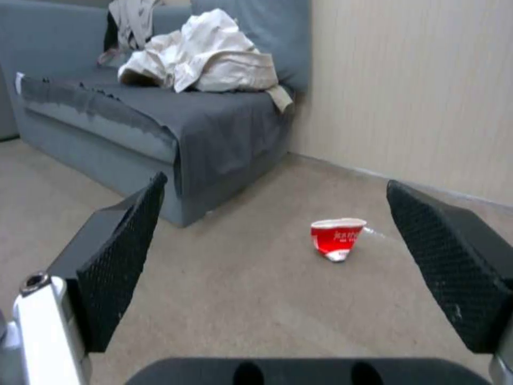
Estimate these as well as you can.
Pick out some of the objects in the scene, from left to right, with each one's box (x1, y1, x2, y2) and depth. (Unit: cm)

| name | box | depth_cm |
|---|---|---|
| gray sofa | [0, 0, 310, 226] | 80.0 |
| dark gray blanket | [22, 68, 291, 196] | 82.1 |
| white cloth garment | [118, 9, 292, 112] | 96.2 |
| gray cushion | [192, 0, 311, 91] | 112.5 |
| red paper cup | [311, 218, 367, 262] | 73.5 |

